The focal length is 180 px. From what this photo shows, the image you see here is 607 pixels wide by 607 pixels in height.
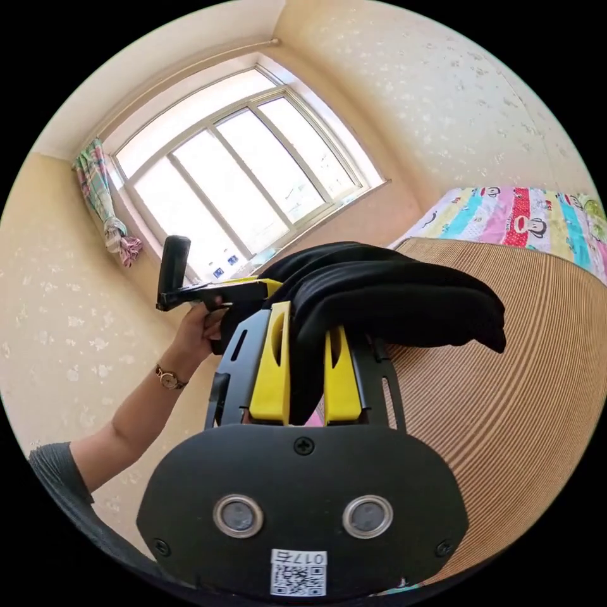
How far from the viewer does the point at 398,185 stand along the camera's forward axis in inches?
45.78

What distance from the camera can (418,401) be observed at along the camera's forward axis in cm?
29.9

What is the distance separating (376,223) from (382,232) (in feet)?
0.287

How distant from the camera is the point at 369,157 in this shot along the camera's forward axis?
1057 millimetres

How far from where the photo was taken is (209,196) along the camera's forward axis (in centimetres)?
111.9

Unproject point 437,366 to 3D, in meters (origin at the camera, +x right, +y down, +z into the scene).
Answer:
(0.301, 0.127, 0.326)

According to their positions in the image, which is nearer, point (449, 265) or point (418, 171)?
point (449, 265)

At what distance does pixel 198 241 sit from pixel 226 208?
33.7cm

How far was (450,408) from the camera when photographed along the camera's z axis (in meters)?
0.245

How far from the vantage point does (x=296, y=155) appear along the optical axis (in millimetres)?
1135

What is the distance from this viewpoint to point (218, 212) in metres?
1.163

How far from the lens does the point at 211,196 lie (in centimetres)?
112.3

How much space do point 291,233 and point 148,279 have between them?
1.209 meters

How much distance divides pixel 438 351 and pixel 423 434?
19.4 centimetres

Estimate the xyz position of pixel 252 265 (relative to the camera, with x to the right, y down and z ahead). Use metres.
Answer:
(-0.383, -0.323, 1.233)

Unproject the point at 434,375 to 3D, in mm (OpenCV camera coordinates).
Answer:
(288, 144, 317)

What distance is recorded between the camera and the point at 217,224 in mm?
1194

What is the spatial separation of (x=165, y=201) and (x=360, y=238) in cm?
163.8

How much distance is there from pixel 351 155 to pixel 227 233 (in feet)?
4.065

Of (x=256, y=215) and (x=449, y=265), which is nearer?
(x=449, y=265)
